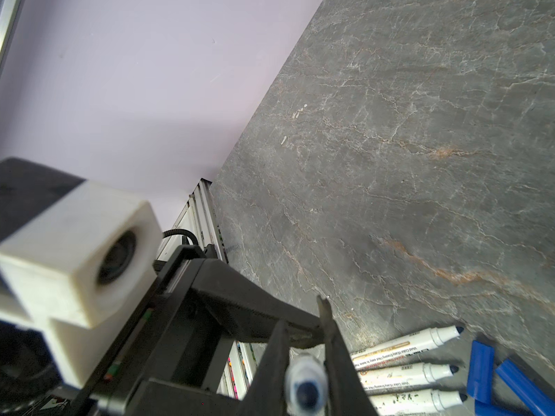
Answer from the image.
[request] With pixel x growing to the right, is the x of the white pen near (429, 338) minus the x of the blue cap near (540, 403) positive or negative?
[reply] negative
[request] Which half of the photo could you skip when looking for the blue cap near (540, 403), left or right?
[reply] left
[request] If the items were numbered upward starting from the bottom of the picture, which of the white pen near (429, 338) or the blue cap near (540, 403) gets the smaller number?
[reply] the blue cap
[request] Of the two sideways gaps around the white pen near (429, 338), is the gap to the left border the larger one?
[reply] yes
